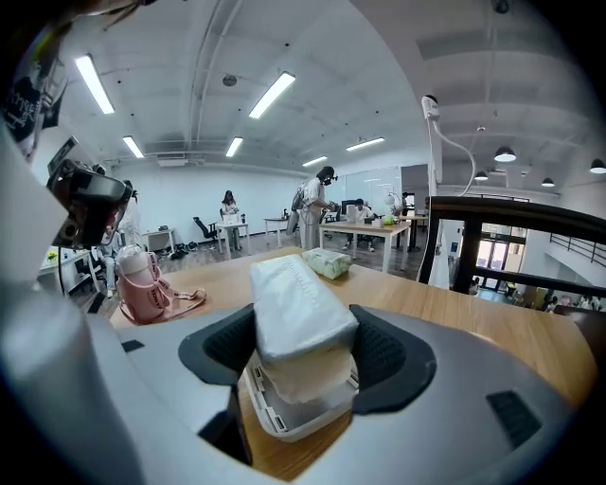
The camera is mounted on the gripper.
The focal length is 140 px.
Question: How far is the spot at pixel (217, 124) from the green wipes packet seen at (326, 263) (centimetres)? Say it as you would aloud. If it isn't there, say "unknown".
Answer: Four hundred eighty-one centimetres.

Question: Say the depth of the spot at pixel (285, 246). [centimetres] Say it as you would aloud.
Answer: Three hundred eighty-eight centimetres.

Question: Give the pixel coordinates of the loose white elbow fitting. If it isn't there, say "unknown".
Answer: unknown

